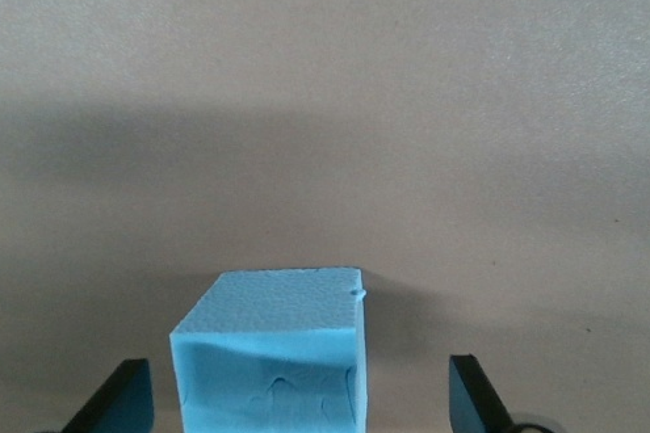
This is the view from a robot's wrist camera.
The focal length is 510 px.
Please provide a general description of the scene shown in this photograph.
A light blue block with a textured top rests on a plain brownish-grey surface, near the bottom of the view. The dark tips of an open gripper are visible on either side of it. Soft shadows fall across the otherwise largely empty surface, which bears a few small dark specks.
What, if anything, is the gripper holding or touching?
Nothing, as far as can be seen
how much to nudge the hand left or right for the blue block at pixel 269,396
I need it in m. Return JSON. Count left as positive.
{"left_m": 0.008}
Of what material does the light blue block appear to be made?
Foam, by appearance
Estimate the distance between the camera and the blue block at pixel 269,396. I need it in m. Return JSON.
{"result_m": 0.145}
